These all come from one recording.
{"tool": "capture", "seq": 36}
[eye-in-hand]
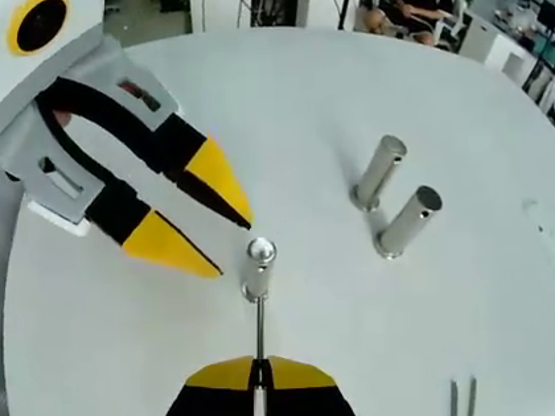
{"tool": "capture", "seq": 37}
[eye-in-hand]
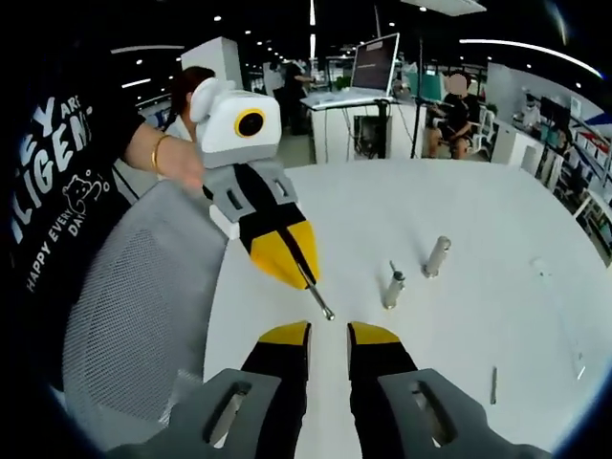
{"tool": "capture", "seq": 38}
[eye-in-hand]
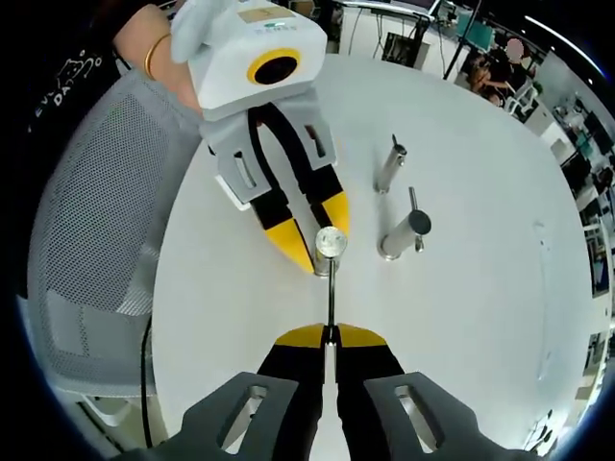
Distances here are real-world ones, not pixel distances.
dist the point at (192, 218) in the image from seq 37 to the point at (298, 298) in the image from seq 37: 22 cm
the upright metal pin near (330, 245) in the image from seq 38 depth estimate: 12 cm
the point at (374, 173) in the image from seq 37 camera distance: 49 cm
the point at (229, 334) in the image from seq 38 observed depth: 15 cm
